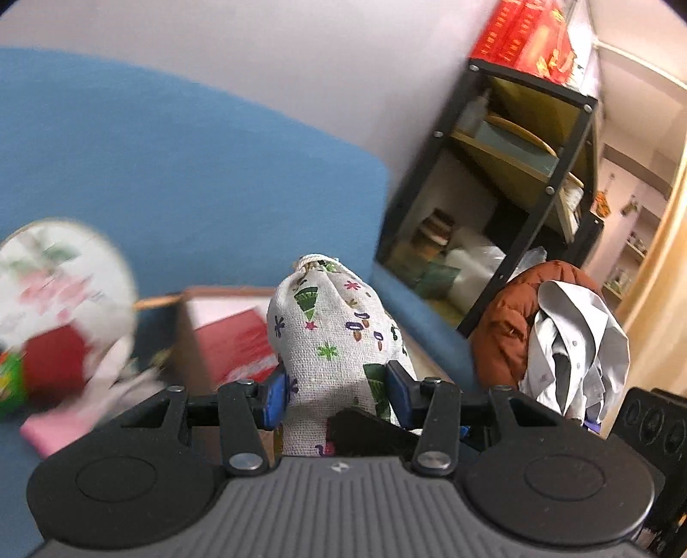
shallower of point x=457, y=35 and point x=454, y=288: Point x=457, y=35
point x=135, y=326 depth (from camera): 31.4 cm
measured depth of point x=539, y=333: 42.9 cm
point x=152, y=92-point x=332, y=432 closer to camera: Point x=332, y=432
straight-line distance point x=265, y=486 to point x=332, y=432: 7.1 cm
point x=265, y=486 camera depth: 5.2 cm
